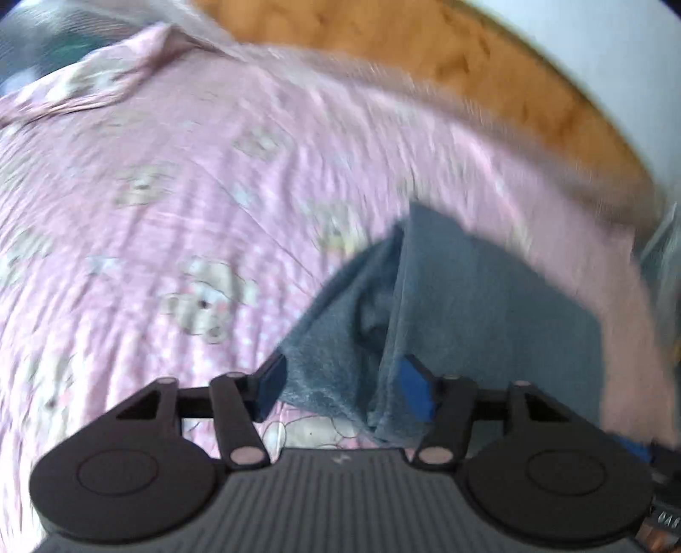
In this photo, does the wooden headboard at x=489, y=76 lie less than 100 centimetres from the point the shot was taken from? Yes or no?

Yes.

Give the depth of the point at x=462, y=147 relative to the camera. (in cm)

43.4 centimetres.

Find a pink bear-print bedsheet. Give the pixel, then the depth in cm.

x=170, y=204, 20.5 centimetres

